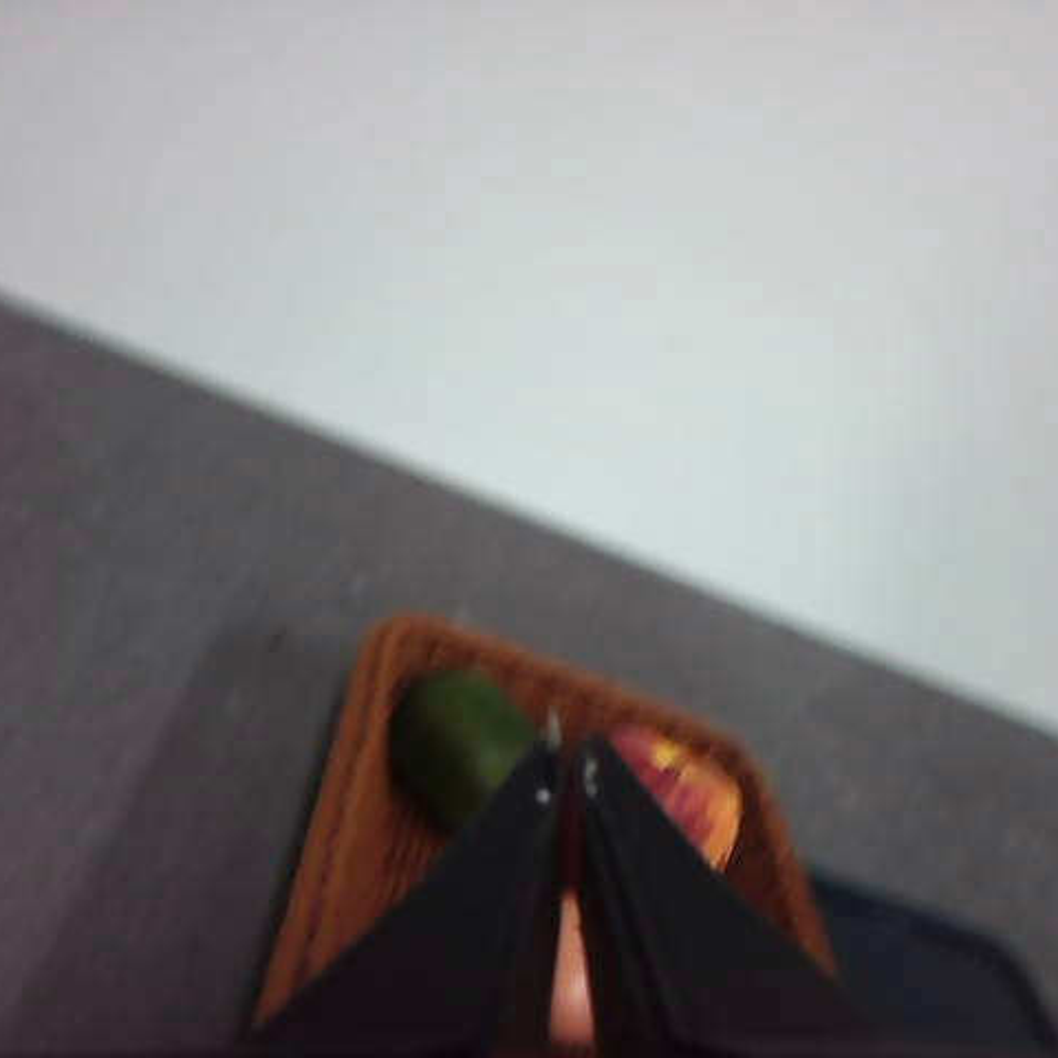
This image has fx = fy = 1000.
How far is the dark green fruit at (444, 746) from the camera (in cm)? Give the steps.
Real size ≈ 5.8 cm
Edge pixels: (402, 791), (499, 689)
Size in the image = √((499 - 402)² + (791 - 689)²) = 141 px
Distance = focal length × real size / size in the image = 1000 × 5.8 / 141 = 41.1 cm
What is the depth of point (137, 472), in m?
0.57
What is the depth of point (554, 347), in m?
0.72
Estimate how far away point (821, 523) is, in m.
0.80
